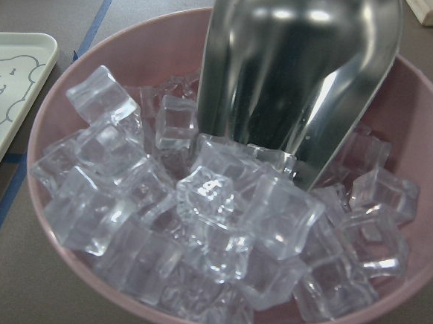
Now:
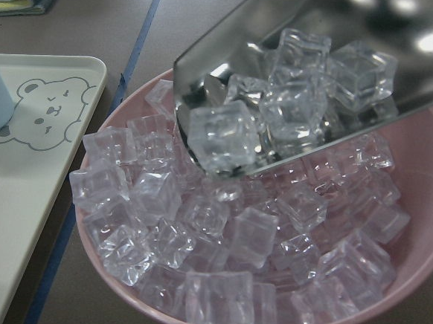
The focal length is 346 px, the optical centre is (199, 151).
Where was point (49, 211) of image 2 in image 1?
out of view
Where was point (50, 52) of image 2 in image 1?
[0, 31]
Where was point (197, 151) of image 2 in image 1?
moved
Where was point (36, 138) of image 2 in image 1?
out of view
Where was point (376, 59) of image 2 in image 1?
moved
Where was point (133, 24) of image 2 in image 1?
[92, 2]
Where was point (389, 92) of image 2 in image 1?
moved
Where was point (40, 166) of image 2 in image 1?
out of view
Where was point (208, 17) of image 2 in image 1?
out of view
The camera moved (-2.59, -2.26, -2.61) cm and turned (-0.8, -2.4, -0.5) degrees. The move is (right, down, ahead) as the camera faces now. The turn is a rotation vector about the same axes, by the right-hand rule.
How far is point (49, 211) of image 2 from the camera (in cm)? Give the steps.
In image 1: out of view, so can't triangulate
Estimated depth ≈ 28.7 cm
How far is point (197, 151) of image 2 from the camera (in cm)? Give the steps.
In image 1: it moved, so can't triangulate
Estimated depth ≈ 18.2 cm
